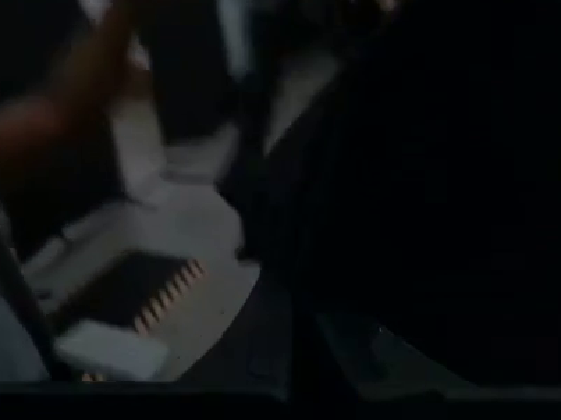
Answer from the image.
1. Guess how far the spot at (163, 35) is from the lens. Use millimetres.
3037 millimetres
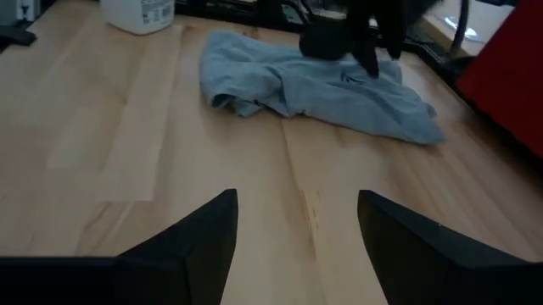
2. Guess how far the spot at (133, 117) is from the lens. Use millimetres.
297 millimetres
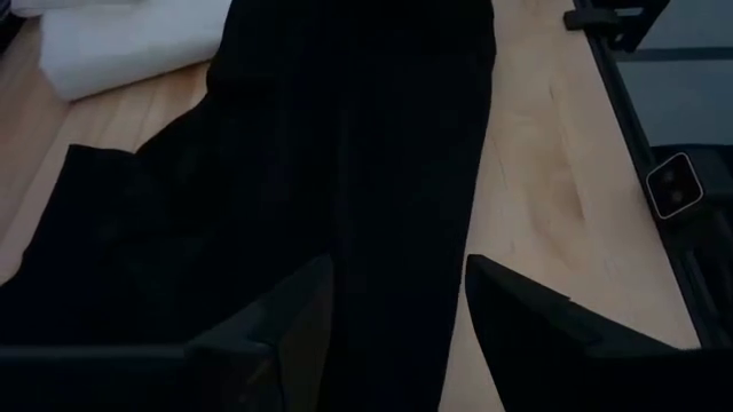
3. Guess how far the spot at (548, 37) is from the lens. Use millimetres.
433 millimetres
